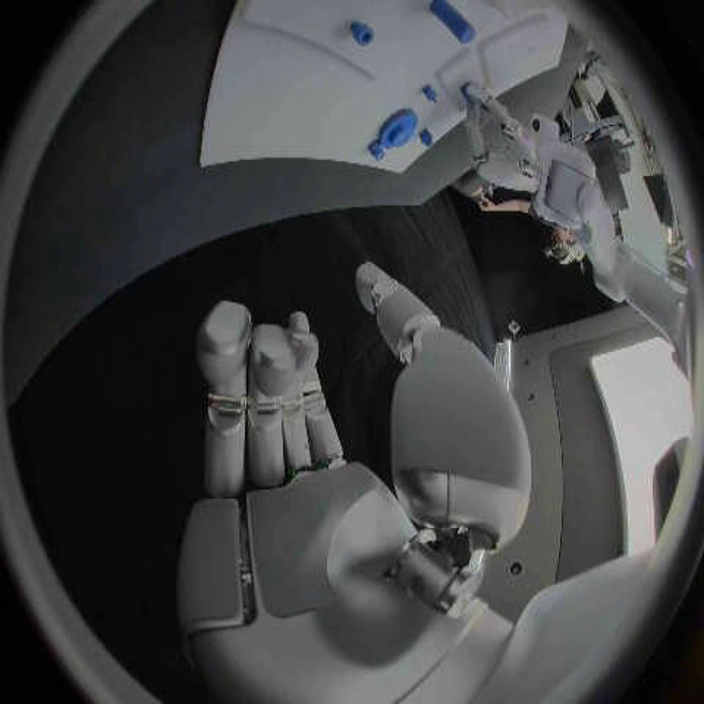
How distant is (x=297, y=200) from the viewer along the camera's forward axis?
28.6cm

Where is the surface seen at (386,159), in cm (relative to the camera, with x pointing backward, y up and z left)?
(-29.1, 28.2, -7.4)

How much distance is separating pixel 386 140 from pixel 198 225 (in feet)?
0.882

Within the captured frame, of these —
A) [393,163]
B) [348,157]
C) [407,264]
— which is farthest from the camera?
[407,264]

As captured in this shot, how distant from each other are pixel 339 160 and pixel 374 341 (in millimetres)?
655

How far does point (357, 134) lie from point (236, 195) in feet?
0.548

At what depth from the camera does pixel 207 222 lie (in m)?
0.194

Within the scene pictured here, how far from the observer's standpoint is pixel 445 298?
1.458 meters

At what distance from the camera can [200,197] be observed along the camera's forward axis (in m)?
0.153

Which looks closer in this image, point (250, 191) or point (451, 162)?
point (250, 191)

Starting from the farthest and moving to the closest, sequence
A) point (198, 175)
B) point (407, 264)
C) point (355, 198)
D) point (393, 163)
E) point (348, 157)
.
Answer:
point (407, 264) > point (355, 198) > point (393, 163) > point (348, 157) > point (198, 175)

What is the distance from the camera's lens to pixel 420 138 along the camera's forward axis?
0.261 m

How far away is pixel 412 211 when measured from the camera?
1.255 m

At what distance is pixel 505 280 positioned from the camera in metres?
2.463

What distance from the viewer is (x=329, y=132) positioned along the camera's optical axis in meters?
0.177

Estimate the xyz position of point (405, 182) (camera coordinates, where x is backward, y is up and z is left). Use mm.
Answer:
(-450, 370, -162)

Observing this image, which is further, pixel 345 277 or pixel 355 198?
pixel 345 277

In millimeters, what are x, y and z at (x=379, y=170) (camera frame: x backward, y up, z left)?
(-333, 294, -67)

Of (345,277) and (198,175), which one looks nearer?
(198,175)

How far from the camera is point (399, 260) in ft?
3.475

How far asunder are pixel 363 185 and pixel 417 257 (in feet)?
3.202

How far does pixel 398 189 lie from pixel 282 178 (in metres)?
0.393

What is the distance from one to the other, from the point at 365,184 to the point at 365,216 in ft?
1.974
